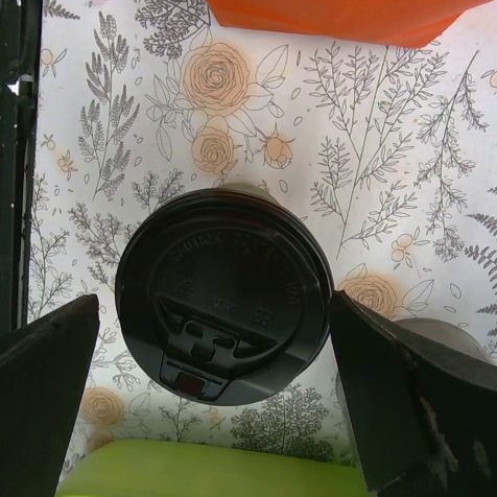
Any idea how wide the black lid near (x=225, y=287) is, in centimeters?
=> Around 7.9 cm, I'd say.
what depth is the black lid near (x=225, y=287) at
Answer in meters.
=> It's 0.148 m away.
